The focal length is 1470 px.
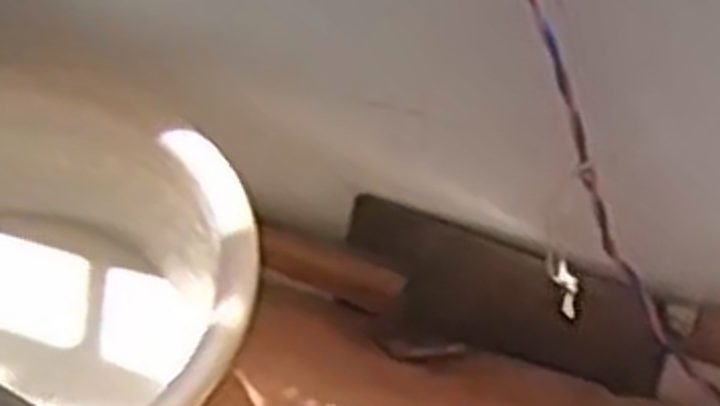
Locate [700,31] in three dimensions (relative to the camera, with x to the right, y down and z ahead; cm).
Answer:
(15.6, -7.9, 68.3)

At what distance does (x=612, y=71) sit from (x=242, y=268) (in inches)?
8.12

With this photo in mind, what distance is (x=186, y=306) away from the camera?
0.84 meters

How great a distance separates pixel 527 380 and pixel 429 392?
6.5cm

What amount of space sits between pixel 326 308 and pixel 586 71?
27.0cm

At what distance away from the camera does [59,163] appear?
2.970 feet

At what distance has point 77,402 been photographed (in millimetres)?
803

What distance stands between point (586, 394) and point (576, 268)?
0.12m

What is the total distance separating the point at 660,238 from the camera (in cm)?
77.0

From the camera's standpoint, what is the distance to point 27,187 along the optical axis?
36.27 inches

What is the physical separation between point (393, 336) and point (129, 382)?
168 millimetres

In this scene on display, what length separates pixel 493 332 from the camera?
879mm

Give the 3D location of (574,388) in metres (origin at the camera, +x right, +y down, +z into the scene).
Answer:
(0.125, 0.109, 0.869)

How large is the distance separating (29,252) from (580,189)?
13.85 inches

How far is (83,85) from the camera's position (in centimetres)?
88.3

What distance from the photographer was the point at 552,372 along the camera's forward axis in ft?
2.88

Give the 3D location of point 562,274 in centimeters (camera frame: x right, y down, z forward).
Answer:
(10.2, 3.6, 75.3)

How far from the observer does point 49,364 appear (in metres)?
0.82
